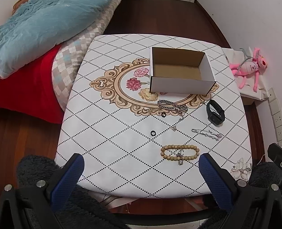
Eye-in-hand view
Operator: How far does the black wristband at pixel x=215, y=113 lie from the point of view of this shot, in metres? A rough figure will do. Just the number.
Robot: 0.32
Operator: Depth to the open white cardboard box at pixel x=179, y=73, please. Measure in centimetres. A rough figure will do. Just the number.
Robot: 40
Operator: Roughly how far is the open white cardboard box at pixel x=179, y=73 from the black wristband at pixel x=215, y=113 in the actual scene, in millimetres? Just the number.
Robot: 164
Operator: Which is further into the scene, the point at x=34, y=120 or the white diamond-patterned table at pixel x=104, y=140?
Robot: point at x=34, y=120
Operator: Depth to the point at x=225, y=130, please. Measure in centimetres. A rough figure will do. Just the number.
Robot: 33
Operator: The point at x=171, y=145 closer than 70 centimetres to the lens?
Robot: Yes
